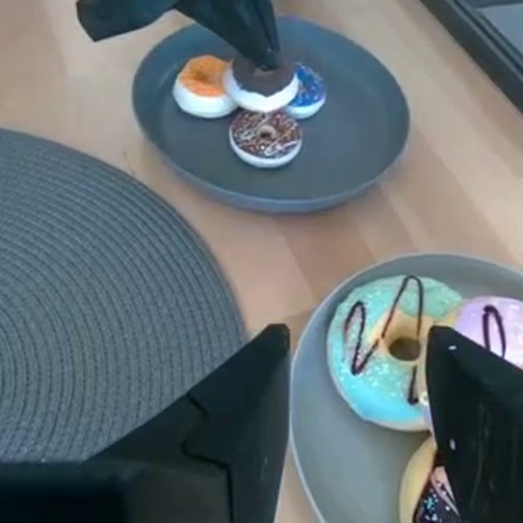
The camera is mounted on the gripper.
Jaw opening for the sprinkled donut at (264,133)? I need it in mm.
46 mm, roughly.

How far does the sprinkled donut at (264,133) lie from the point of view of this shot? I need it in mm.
I'd say 368 mm.

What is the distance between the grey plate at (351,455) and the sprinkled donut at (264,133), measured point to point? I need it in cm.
Around 21.2 cm.

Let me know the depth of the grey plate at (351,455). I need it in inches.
10.7 in.

